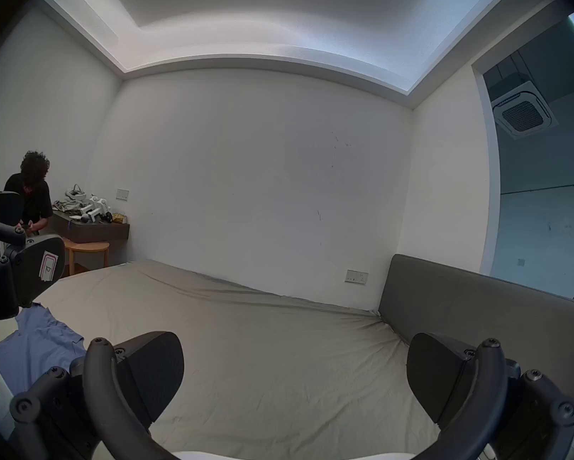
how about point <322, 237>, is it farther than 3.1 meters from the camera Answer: no
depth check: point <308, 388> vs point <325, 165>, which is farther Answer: point <325, 165>
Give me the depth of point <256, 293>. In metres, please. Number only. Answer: 1.40
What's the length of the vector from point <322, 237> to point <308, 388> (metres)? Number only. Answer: 1.06
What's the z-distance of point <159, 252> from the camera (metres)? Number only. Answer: 1.48
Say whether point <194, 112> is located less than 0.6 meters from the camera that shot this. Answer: no
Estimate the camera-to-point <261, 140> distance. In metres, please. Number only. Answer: 1.47
